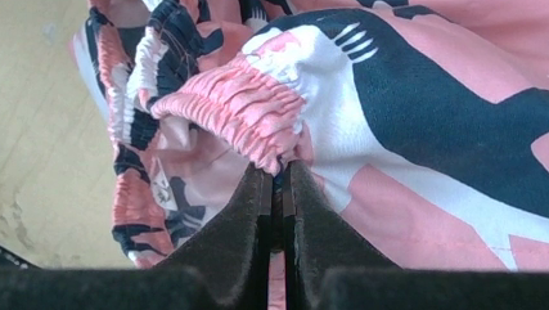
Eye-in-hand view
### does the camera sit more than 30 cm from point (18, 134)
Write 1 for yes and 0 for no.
1

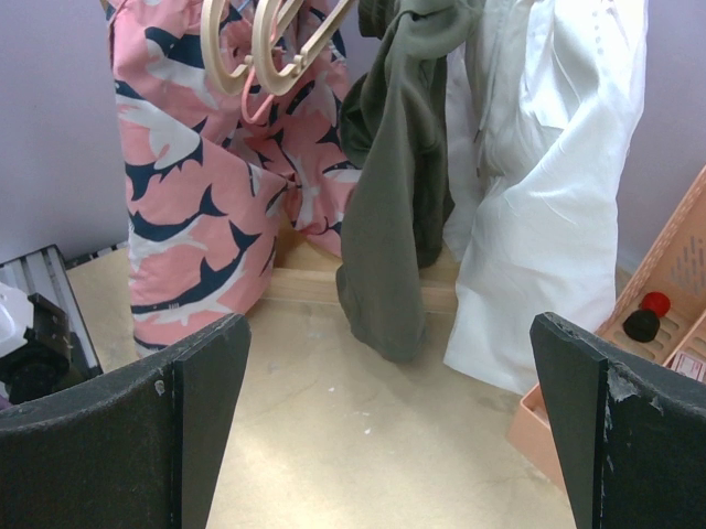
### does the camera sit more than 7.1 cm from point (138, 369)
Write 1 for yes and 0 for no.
1

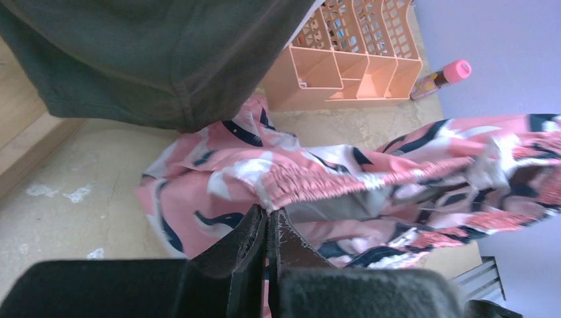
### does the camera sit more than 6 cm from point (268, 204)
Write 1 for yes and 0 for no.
1

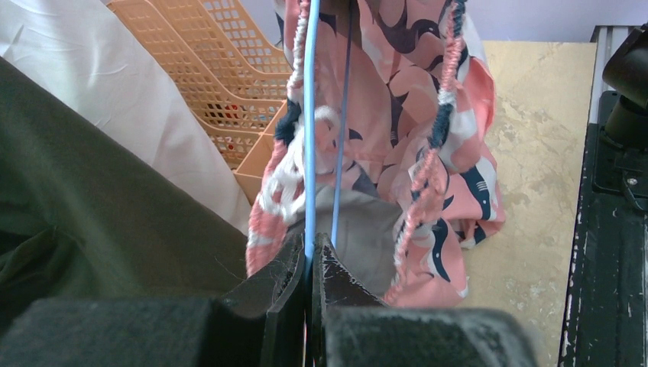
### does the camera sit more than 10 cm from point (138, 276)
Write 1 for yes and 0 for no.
1

